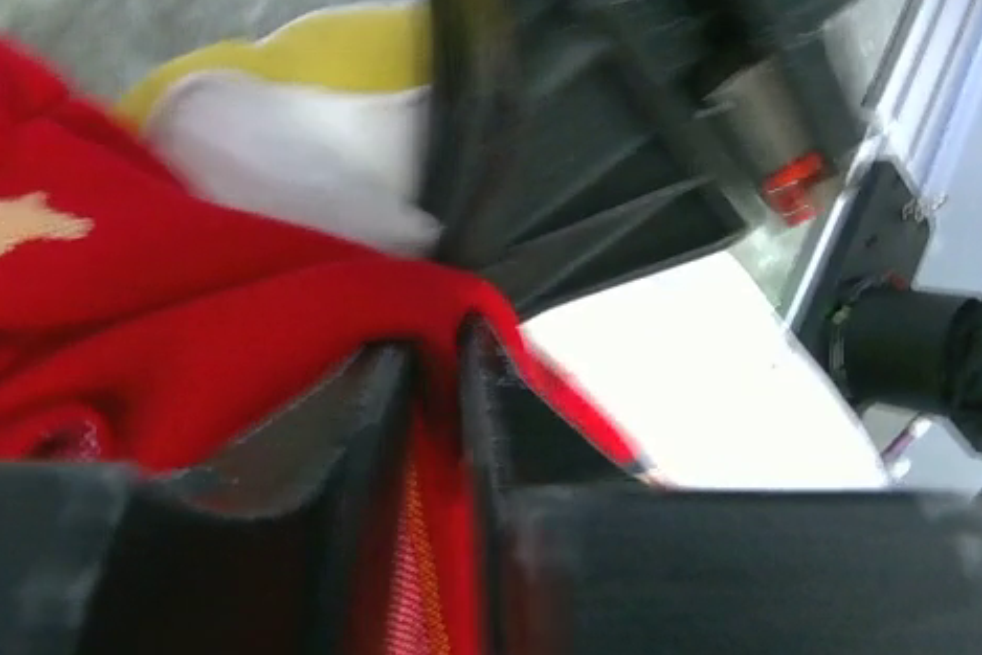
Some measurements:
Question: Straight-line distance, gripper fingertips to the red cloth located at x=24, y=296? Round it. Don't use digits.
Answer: Seven centimetres

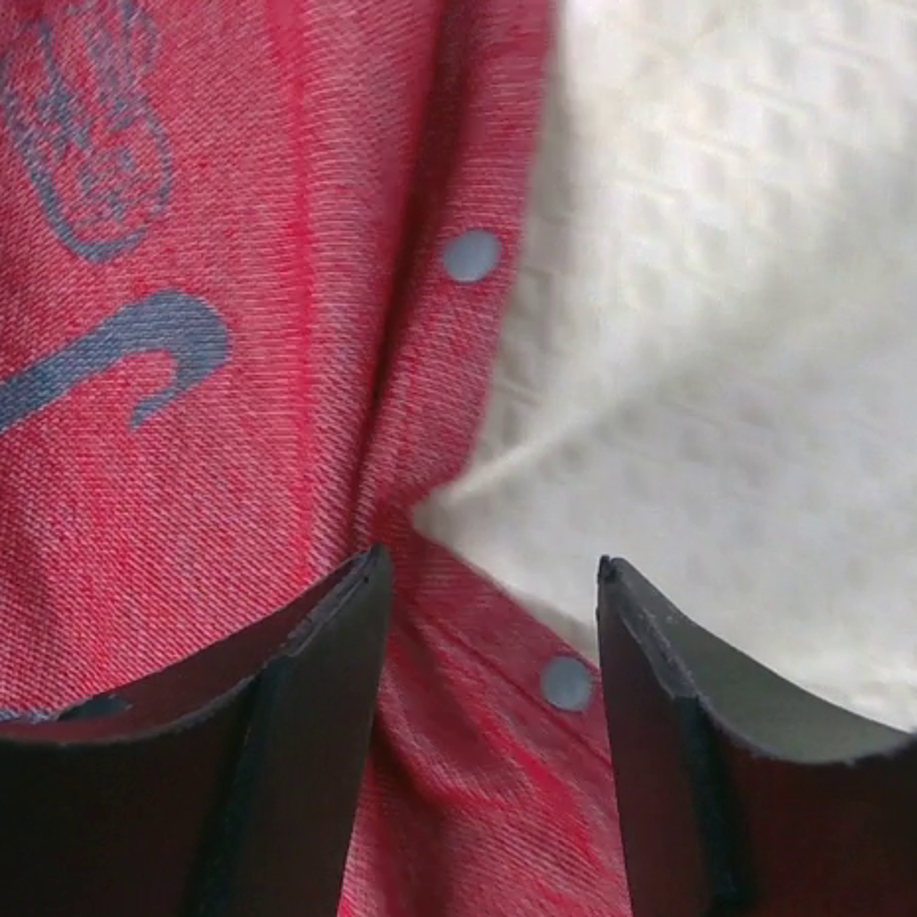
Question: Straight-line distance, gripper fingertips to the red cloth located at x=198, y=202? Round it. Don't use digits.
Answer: Ten centimetres

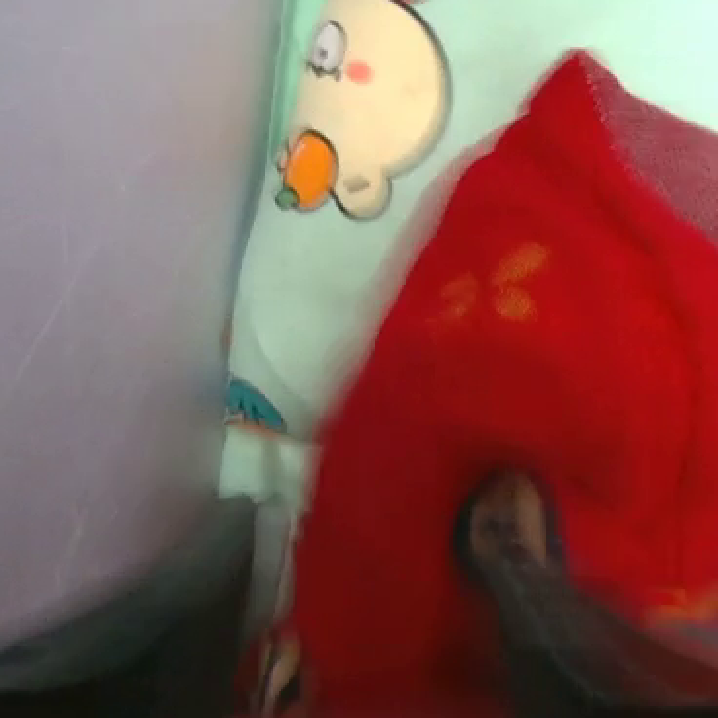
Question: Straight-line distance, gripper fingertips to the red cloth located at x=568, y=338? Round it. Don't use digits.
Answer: Seven centimetres

